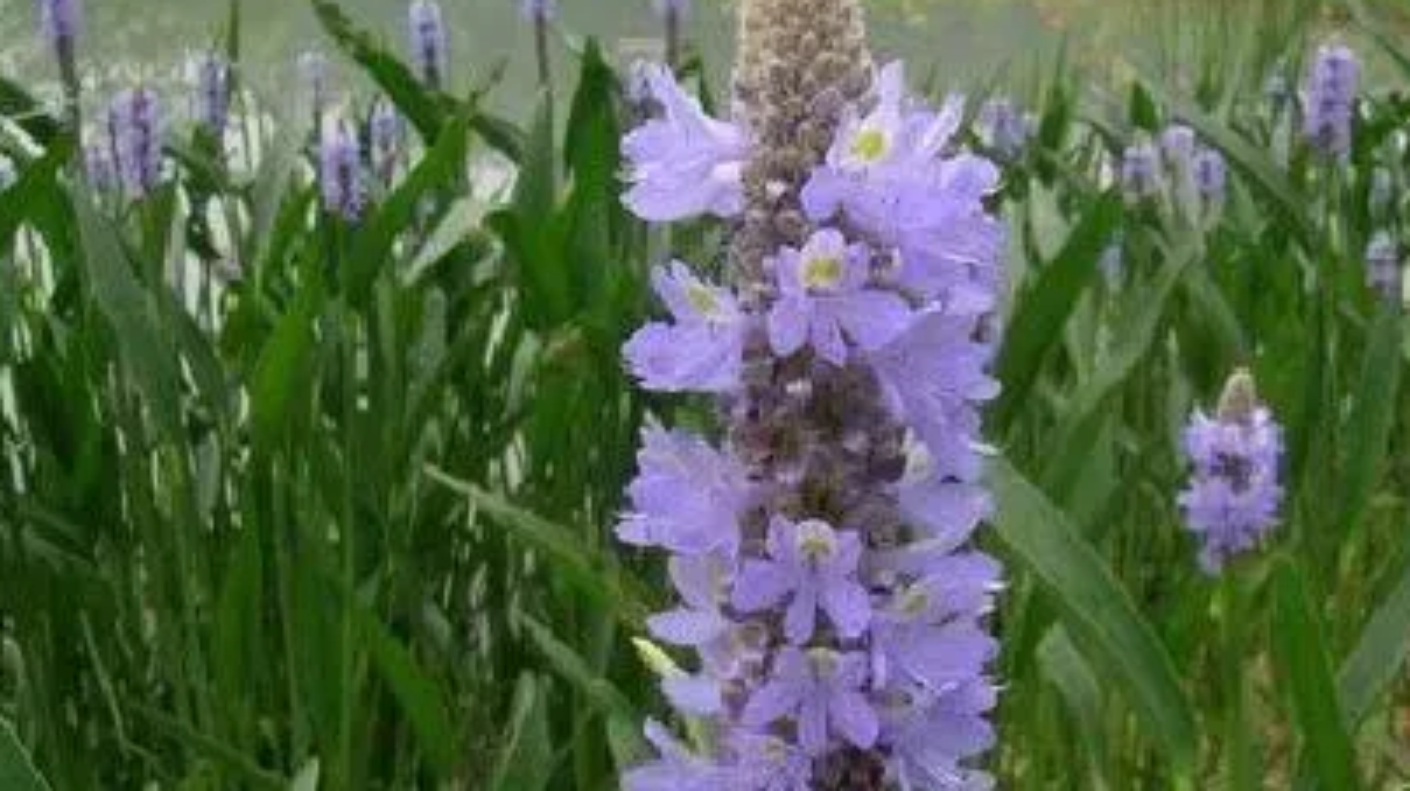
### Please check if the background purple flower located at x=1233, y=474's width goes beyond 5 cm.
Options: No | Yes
No

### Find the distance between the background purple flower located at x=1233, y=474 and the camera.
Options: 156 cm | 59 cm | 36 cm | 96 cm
156 cm

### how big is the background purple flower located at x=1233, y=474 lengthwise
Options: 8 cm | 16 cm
8 cm

